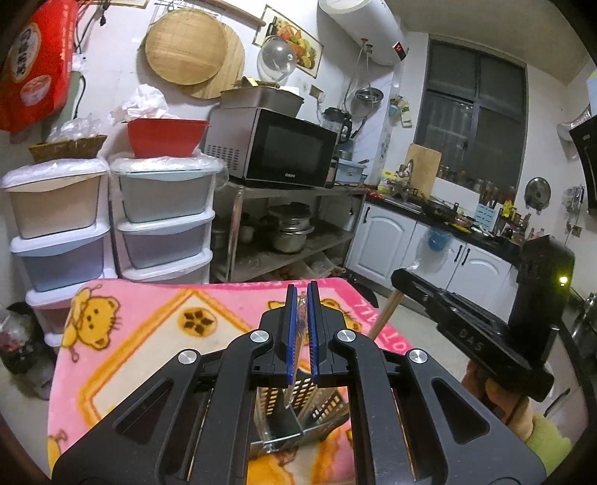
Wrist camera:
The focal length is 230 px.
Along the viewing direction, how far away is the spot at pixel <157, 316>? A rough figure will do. About 0.42 m.
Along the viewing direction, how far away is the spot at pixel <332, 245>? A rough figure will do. About 1.46 m.
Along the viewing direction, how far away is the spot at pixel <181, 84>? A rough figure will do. About 0.67 m.
